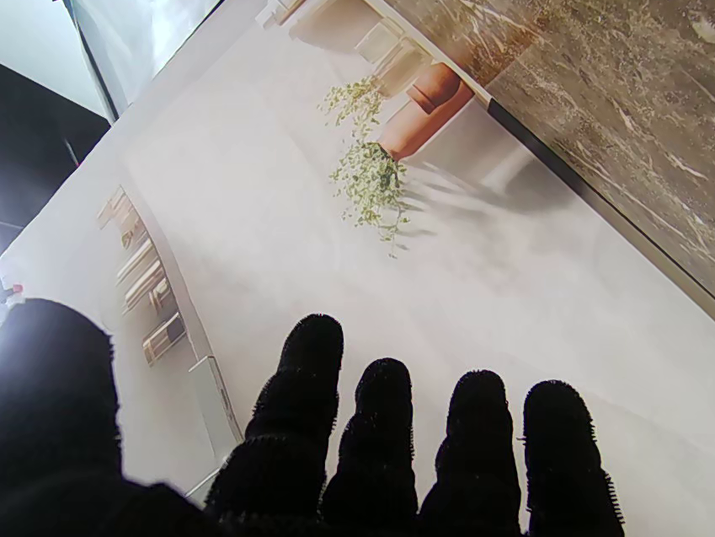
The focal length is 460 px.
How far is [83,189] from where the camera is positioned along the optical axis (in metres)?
1.187

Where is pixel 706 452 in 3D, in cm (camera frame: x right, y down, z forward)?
(36.7, 19.4, 49.2)

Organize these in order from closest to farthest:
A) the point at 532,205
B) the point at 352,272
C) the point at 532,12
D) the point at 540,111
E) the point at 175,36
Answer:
1. the point at 532,12
2. the point at 540,111
3. the point at 532,205
4. the point at 352,272
5. the point at 175,36

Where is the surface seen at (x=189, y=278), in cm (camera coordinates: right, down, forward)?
(-34.7, 2.1, 93.1)

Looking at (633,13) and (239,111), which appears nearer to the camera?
(633,13)

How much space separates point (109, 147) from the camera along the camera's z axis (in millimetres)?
1180

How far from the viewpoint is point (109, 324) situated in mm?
1018

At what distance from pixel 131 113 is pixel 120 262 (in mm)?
405

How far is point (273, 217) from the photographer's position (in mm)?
860

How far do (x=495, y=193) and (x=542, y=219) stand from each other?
0.248 ft

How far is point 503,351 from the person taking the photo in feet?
2.001

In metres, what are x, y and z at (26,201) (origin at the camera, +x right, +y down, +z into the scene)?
(-2.276, -0.463, 3.056)

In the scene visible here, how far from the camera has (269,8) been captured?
3.404ft

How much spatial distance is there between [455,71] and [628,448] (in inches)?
22.63

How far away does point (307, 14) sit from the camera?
958 mm

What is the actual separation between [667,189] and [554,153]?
21.2 cm

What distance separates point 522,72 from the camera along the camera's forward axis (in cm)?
44.1

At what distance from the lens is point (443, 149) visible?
2.359 feet

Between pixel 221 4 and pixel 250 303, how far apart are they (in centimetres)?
79.7

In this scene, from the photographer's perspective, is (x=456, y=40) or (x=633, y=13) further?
(x=456, y=40)

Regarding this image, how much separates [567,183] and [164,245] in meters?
0.788

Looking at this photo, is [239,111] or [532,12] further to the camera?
[239,111]

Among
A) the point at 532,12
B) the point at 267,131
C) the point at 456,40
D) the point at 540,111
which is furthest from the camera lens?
the point at 267,131
